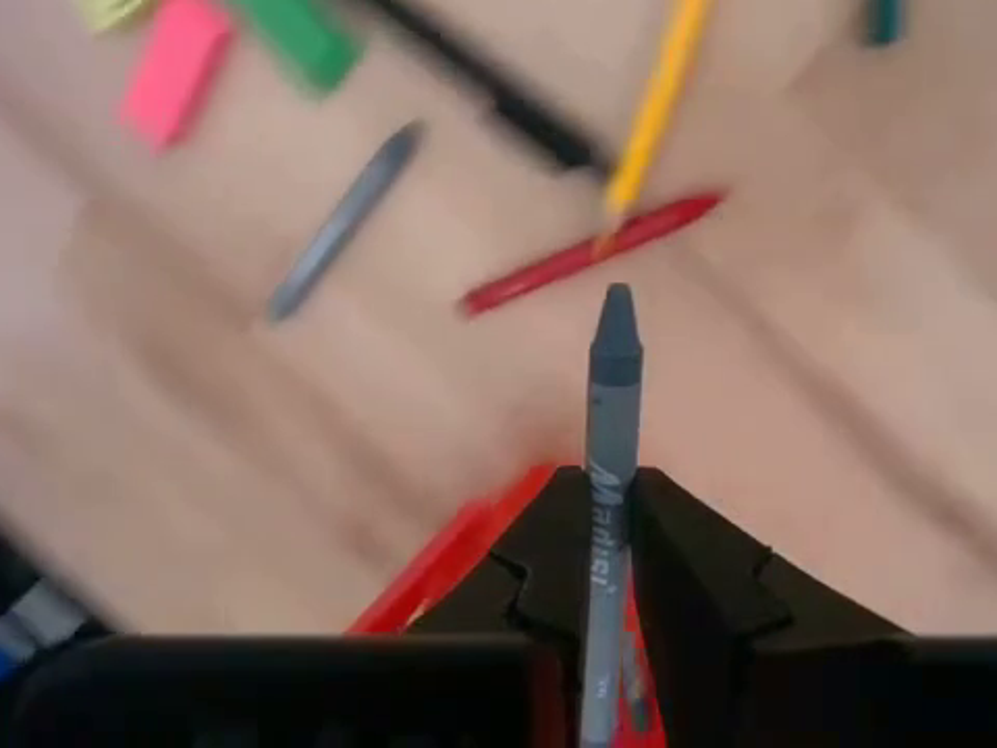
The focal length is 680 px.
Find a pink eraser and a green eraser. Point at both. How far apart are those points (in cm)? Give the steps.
Pink eraser: at (175, 100), depth ≈ 21.9 cm
Green eraser: at (298, 40), depth ≈ 20.2 cm
Offset in the image plane ≈ 4.8 cm
Depth offset = 21.9 - 20.2 = 1.7 cm
Straight-line distance = √(offset in the image plane² + depth offset²) = √(4.8² + 1.7²) = 5.1 cm
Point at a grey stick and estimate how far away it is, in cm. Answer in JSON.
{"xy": [339, 217], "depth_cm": 22.0}
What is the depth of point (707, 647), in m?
0.07
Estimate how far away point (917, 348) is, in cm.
18.9
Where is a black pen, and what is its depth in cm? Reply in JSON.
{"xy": [497, 94], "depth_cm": 19.1}
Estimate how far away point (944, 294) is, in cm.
18.2
